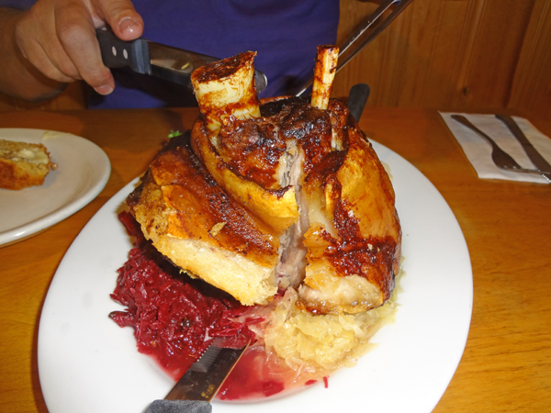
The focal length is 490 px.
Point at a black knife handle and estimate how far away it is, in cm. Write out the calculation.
Pixel: (124, 52)
Edge pixels: (95, 34), (151, 65)
Size in the image = √((151 - 95)² + (65 - 34)²) = 64 px
True size ≈ 6.2 cm
Depth = focal length × true size / size in the image = 490 × 6.2 / 64 = 47.5 cm
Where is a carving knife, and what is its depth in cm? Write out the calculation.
Pixel: (156, 60)
Edge pixels: (99, 47), (266, 83)
Size in the image = √((266 - 99)² + (83 - 47)²) = 171 px
True size ≈ 15.6 cm
Depth = focal length × true size / size in the image = 490 × 15.6 / 171 = 44.7 cm
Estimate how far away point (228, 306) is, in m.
0.402
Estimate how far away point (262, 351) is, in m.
0.370
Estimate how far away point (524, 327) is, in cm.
38.5
